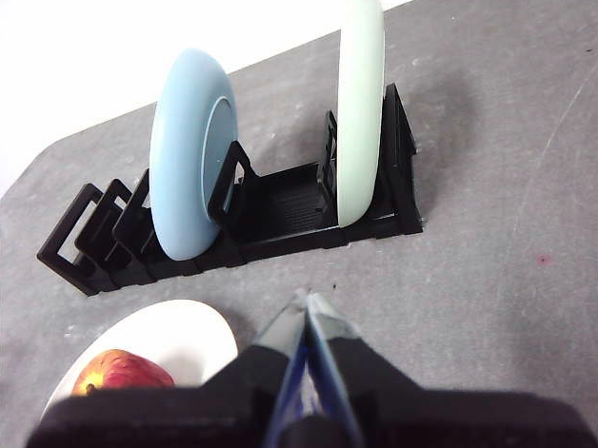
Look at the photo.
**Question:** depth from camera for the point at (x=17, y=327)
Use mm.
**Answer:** 547

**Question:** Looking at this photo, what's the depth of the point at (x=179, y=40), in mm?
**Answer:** 781

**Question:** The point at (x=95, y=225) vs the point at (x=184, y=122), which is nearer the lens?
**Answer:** point at (x=184, y=122)

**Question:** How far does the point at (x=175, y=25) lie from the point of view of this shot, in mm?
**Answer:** 762

